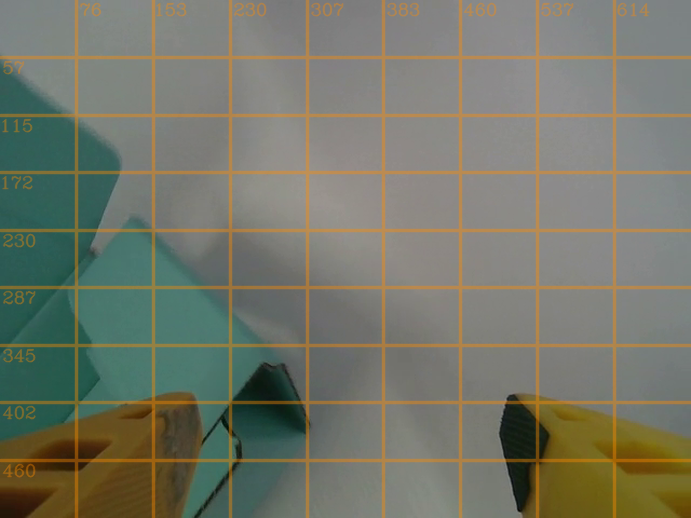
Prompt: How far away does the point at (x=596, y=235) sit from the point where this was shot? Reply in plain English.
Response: Roughly 7.1 in.

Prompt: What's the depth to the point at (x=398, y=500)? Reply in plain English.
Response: About 6.5 in.

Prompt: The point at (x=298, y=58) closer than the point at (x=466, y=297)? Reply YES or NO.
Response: NO.

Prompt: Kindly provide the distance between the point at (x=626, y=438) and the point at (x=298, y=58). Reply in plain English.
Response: Approximately 8.8 in.

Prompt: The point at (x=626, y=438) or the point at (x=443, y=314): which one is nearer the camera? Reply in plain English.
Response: That would be the point at (x=626, y=438).

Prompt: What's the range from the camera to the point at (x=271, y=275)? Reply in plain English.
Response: About 7.8 in from the camera.

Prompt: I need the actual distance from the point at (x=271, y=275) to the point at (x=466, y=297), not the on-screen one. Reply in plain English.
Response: It's about 3.5 in.

